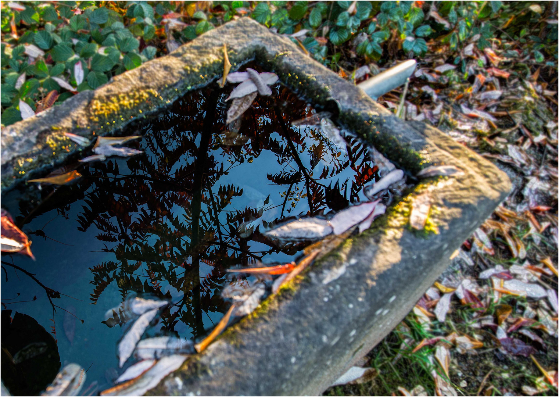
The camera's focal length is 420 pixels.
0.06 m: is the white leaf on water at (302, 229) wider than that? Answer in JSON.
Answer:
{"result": false}
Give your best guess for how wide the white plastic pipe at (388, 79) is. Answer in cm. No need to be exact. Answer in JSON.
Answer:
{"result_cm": 4}
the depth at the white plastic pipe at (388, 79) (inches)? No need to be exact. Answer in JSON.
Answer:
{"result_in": 30}
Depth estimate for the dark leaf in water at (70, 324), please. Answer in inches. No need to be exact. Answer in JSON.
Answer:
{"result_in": 23}
